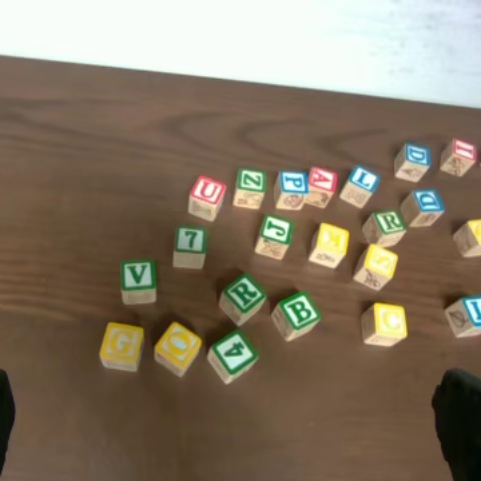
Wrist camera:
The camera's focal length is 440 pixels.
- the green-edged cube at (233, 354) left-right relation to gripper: right
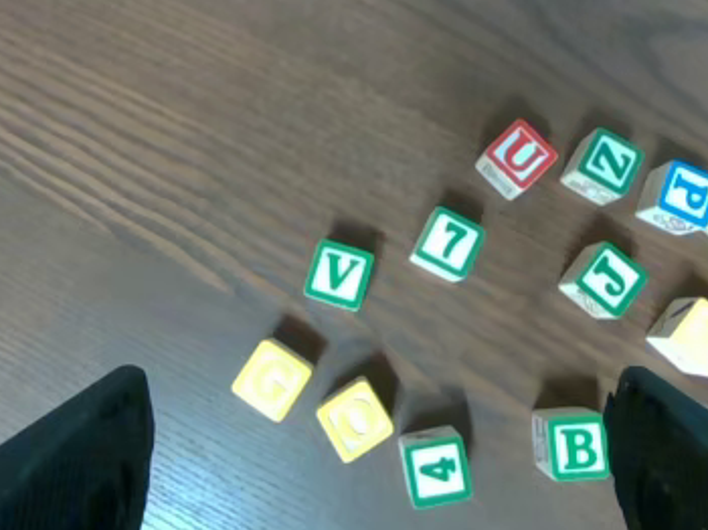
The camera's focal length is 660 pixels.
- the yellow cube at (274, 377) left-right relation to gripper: left
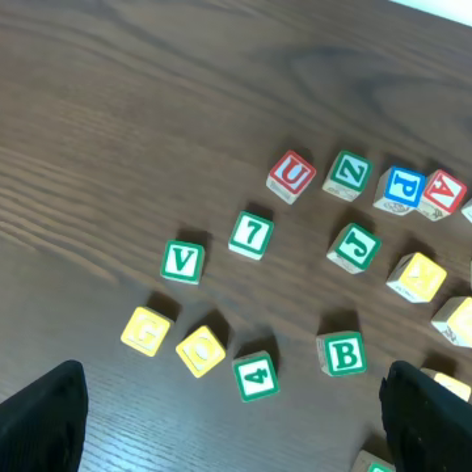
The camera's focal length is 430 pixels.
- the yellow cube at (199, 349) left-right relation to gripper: left
